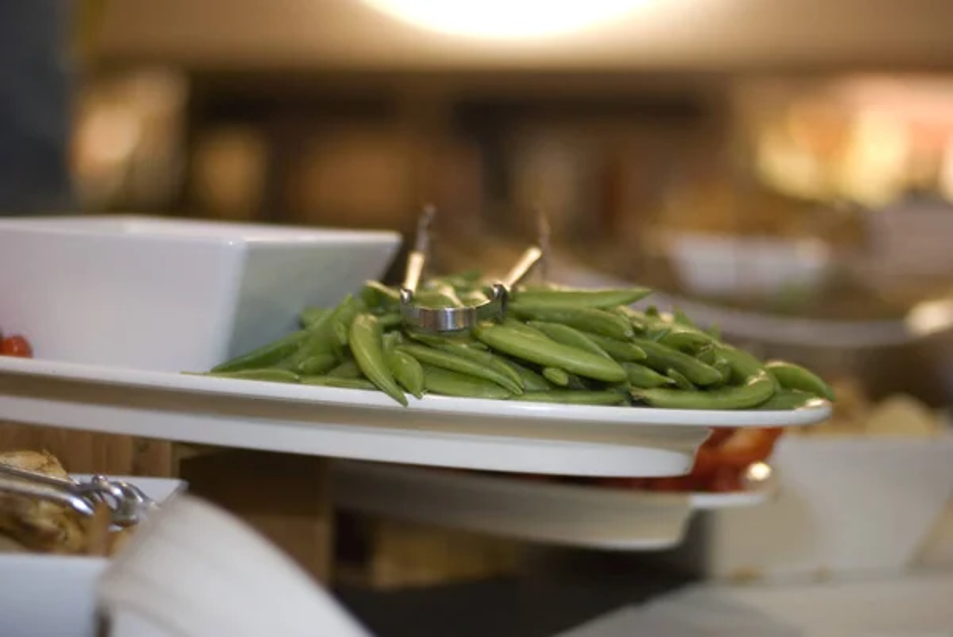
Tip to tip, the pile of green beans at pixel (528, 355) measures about thirty-one centimetres.
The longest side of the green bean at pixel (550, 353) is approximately eight centimetres.
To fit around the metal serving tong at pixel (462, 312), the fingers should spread seven centimetres.
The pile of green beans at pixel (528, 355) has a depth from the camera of one hundred five centimetres.
